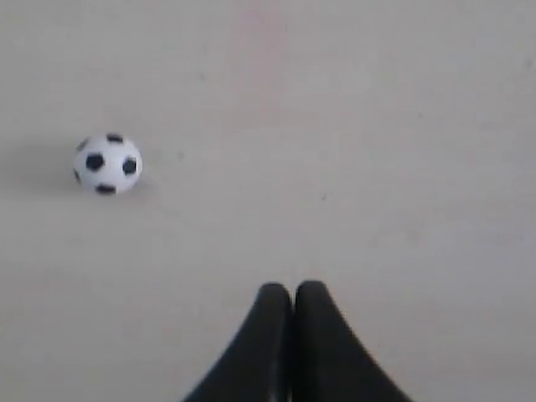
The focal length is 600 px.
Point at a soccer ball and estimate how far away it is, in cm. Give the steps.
Position in the image: (107, 162)
Edge pixels: (74, 164), (141, 164)
Span in the image = 141 − 74 = 67 px
Physical span ≈ 3.4 cm
Distance from the camera = focal length × physical span ÷ span in the image = 600 × 3.4 ÷ 67 = 30.4 cm
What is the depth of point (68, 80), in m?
0.376
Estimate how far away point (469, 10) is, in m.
0.347
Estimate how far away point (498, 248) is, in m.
0.310
